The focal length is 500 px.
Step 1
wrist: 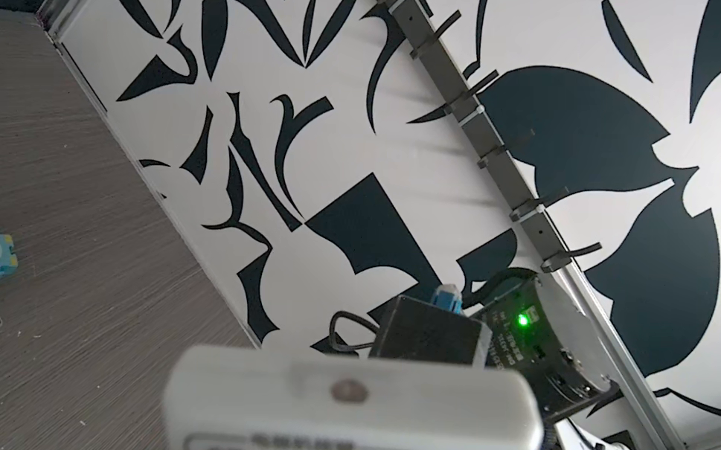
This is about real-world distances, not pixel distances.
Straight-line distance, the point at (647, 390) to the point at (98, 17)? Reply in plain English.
A straight line from the point at (647, 390) to the point at (98, 17) would be 37.8 inches long.
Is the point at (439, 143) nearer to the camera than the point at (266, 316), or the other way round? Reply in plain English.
From the camera's viewpoint, the closer of the point at (266, 316) and the point at (439, 143) is the point at (439, 143).
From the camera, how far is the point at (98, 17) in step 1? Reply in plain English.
From where the picture was taken, the point at (98, 17) in step 1 is about 31.2 inches away.
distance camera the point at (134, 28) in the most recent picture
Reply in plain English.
The distance from the camera to the point at (134, 28) in the most recent picture is 30.7 inches.
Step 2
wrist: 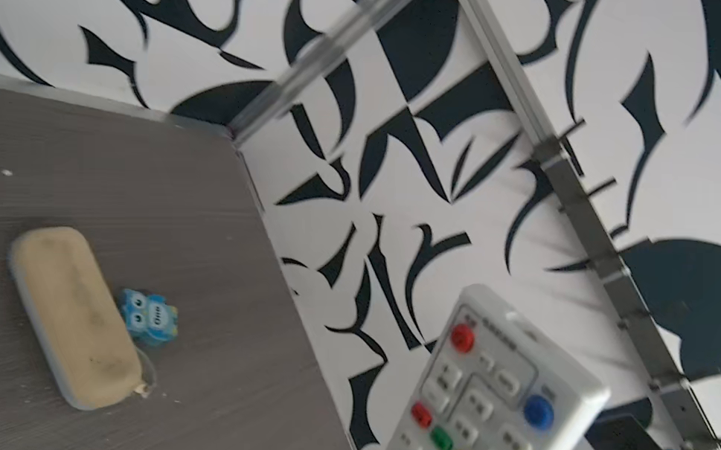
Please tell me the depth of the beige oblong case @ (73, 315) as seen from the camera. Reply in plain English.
Seen from the camera, the beige oblong case @ (73, 315) lies at a depth of 18.3 inches.
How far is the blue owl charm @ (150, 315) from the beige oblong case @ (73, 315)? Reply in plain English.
In the real scene, the blue owl charm @ (150, 315) and the beige oblong case @ (73, 315) are separated by 4.2 inches, point to point.
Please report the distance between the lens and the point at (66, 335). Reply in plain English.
The point at (66, 335) has a depth from the camera of 17.9 inches.
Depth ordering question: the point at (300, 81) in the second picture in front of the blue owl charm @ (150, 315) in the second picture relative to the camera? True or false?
False.
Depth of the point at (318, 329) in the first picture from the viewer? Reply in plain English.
The estimated depth of the point at (318, 329) in the first picture from the camera is 32.0 inches.
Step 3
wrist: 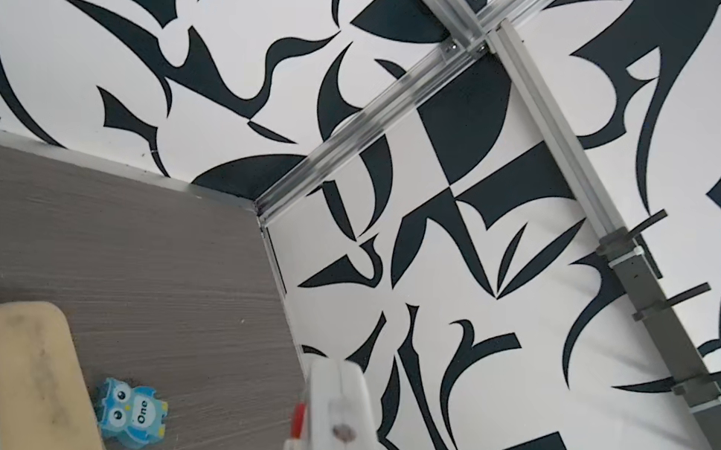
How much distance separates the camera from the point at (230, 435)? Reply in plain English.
The point at (230, 435) has a depth from the camera of 22.2 inches.
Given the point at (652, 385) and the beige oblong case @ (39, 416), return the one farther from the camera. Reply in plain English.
Of the point at (652, 385) and the beige oblong case @ (39, 416), the one sitting further away is the point at (652, 385).
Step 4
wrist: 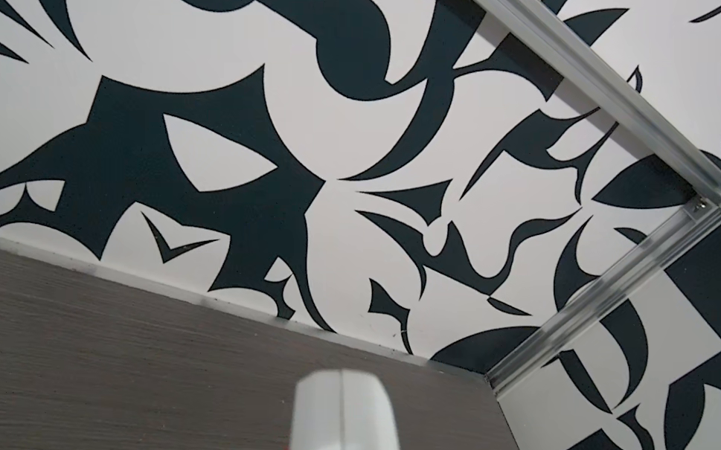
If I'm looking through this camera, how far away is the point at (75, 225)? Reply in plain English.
Looking through the camera, the point at (75, 225) is about 19.4 inches away.
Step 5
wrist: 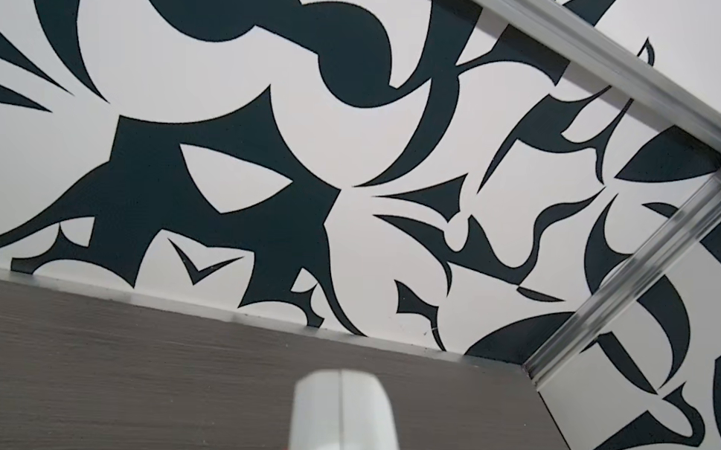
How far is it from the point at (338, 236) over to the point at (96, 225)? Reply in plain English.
Going straight from the point at (338, 236) to the point at (96, 225) covers 10.4 inches.
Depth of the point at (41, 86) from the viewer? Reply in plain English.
The z-distance from the camera to the point at (41, 86) is 16.4 inches.
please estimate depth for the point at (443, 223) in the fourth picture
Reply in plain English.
From the lens, the point at (443, 223) in the fourth picture is about 25.0 inches away.
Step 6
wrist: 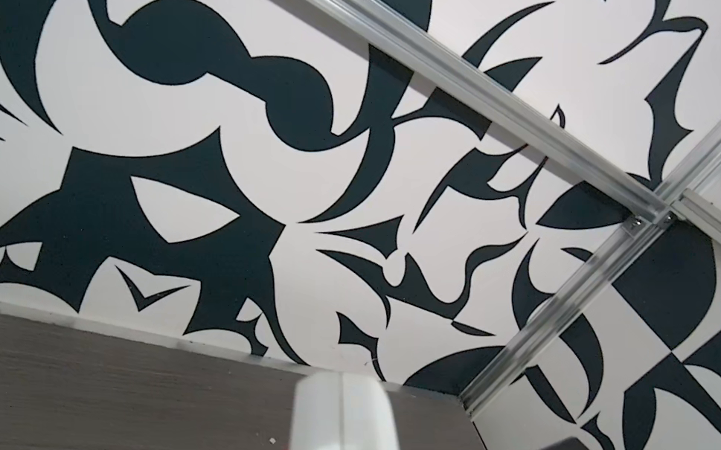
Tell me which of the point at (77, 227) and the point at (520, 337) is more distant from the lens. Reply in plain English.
Of the point at (77, 227) and the point at (520, 337), the more distant from the viewpoint is the point at (520, 337).
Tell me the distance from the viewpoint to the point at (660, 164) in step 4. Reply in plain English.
The point at (660, 164) in step 4 appears at a camera distance of 26.1 inches.
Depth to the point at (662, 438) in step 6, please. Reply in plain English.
The point at (662, 438) in step 6 sits 26.1 inches from the camera.
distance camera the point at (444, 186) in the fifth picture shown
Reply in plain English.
The distance between the lens and the point at (444, 186) in the fifth picture shown is 23.6 inches.
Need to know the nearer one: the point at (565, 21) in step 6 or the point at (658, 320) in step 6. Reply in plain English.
Comparing how far the point at (565, 21) in step 6 and the point at (658, 320) in step 6 are from the camera, the nearer is the point at (565, 21) in step 6.
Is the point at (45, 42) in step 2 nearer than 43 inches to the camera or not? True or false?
True.
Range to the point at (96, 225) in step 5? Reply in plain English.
The image puts the point at (96, 225) in step 5 at a depth of 19.6 inches.
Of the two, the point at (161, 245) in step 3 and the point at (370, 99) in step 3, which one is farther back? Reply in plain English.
Ranking the point at (161, 245) in step 3 and the point at (370, 99) in step 3 by depth, the farther comes out as the point at (370, 99) in step 3.
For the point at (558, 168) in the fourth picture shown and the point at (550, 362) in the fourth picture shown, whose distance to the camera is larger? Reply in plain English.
Of the point at (558, 168) in the fourth picture shown and the point at (550, 362) in the fourth picture shown, the more remote from the camera is the point at (550, 362) in the fourth picture shown.
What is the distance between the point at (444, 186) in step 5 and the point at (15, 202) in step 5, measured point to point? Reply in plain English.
Taking depth into account, the point at (444, 186) in step 5 and the point at (15, 202) in step 5 are 17.6 inches apart.
